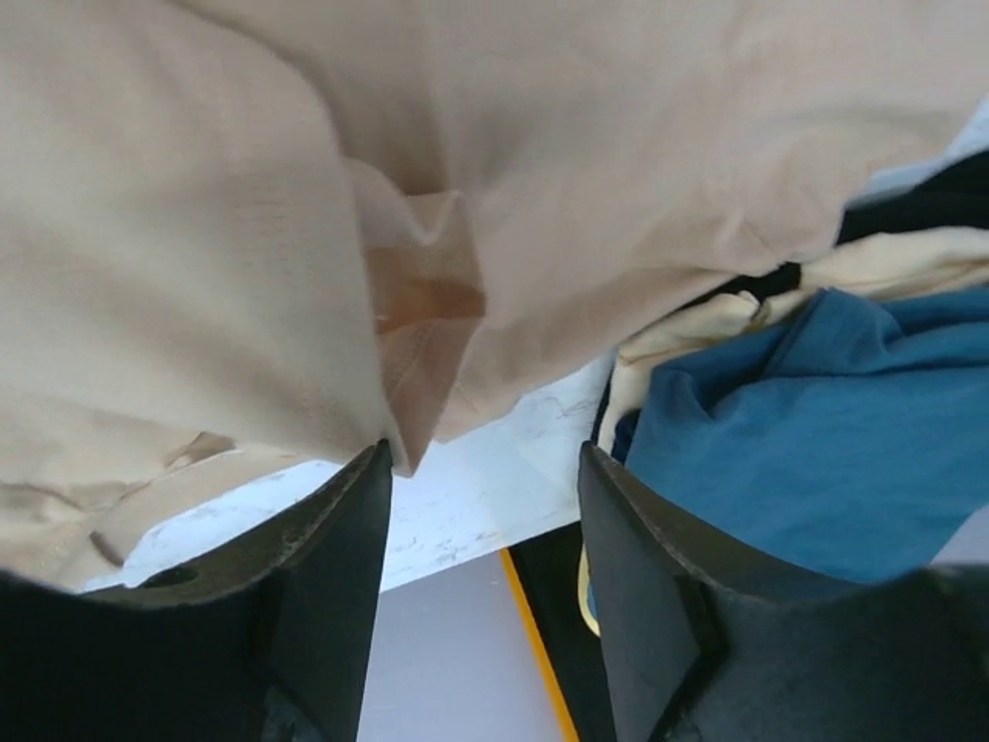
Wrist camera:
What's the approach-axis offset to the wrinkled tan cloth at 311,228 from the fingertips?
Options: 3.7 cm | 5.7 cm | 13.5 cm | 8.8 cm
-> 3.7 cm
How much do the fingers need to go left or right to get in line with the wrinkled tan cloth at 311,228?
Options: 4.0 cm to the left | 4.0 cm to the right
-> 4.0 cm to the left
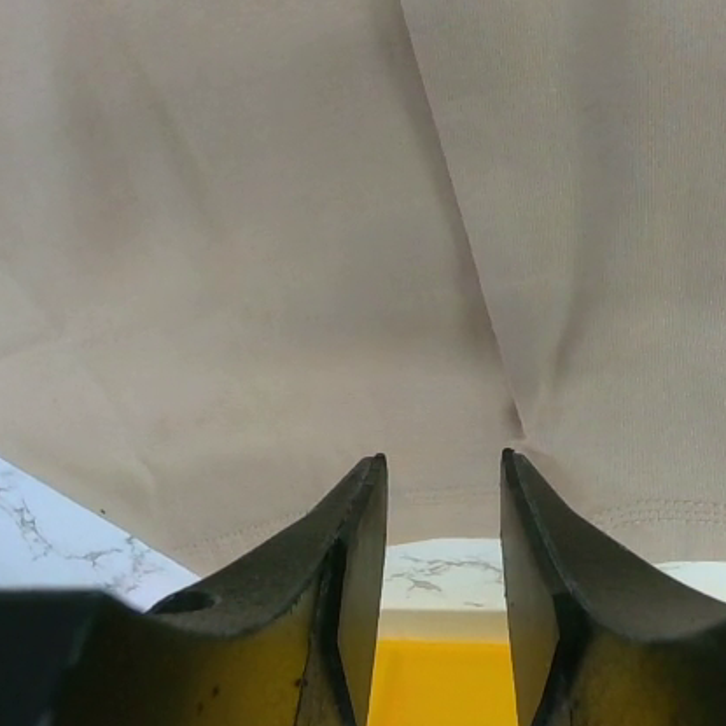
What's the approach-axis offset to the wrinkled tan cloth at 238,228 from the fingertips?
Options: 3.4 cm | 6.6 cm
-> 6.6 cm
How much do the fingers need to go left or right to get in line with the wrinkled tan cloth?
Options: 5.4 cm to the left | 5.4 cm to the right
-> 5.4 cm to the left
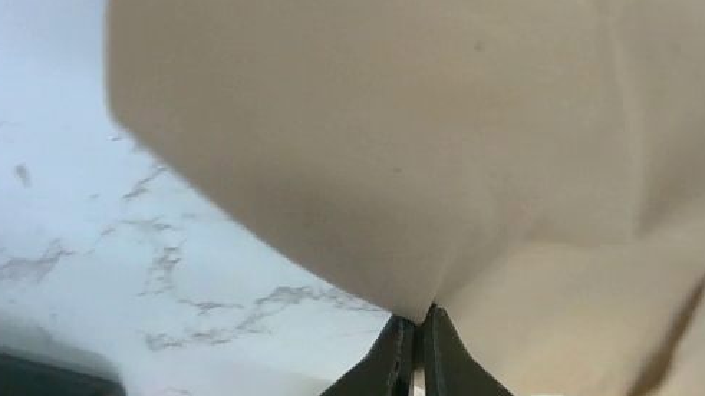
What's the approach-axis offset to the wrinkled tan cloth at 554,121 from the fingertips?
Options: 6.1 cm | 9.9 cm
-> 9.9 cm
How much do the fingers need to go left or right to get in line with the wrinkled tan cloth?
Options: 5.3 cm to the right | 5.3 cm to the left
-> 5.3 cm to the right
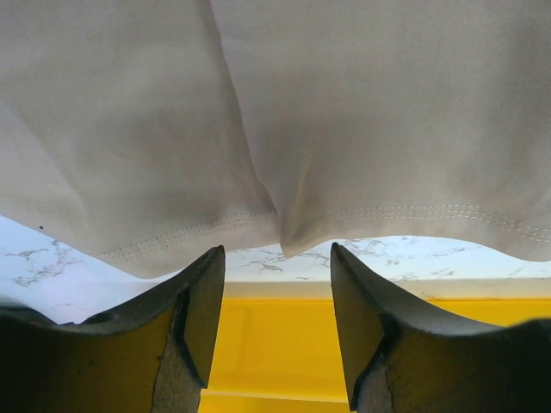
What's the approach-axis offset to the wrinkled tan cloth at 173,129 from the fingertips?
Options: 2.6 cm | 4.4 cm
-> 2.6 cm
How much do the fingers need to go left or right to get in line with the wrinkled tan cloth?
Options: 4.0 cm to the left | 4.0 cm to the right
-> 4.0 cm to the left
